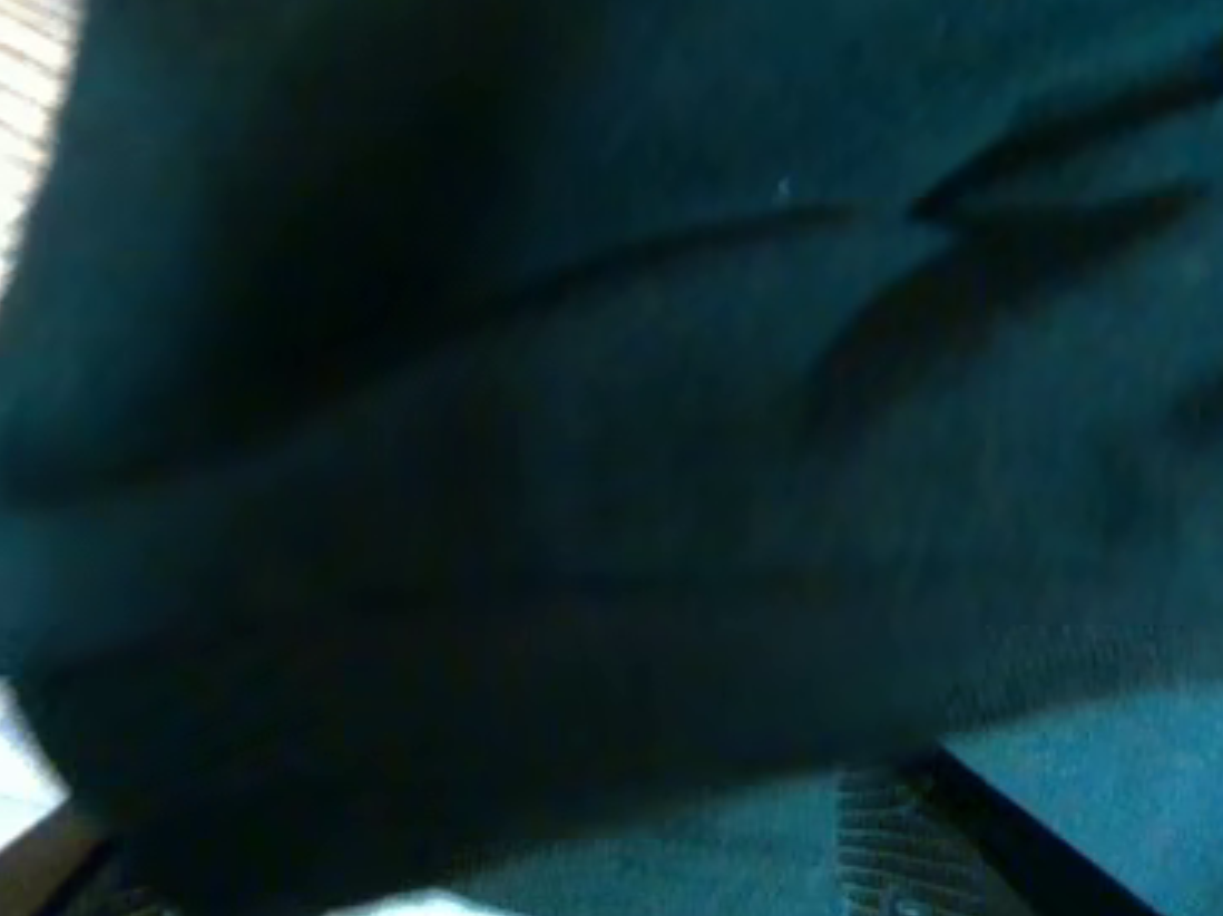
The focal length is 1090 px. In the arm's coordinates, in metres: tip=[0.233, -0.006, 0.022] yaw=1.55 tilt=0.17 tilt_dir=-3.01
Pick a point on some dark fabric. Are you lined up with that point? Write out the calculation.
Dark fabric: pixel (813, 299)
Spot straight below the gripper: (557, 648)
Gap right in the image ≈ 0.025 m
Gap up in the image ≈ 0.037 m
Image right, in the arm's axes = (cos(yaw), sin(yaw)) = (cos(1.55), sin(1.55)) = (0.021, 1.000)
Image up, in the arm's axes = (-sin(yaw), cos(yaw)) = (-1.000, 0.021)
Move = gap right · image right + gap up · image up = 0.025 · (0.021, 1.000) + 0.037 · (-1.000, 0.021) = (-0.036, 0.026) m
Goal = tip + move = (0.233, -0.006) + (-0.036, 0.026) = (0.197, 0.020) m
Distance to move = √((-0.036)² + 0.026²) = 0.044 m
Lined up (within 0.02 m)? 0.044 ≥ 0.02, so no
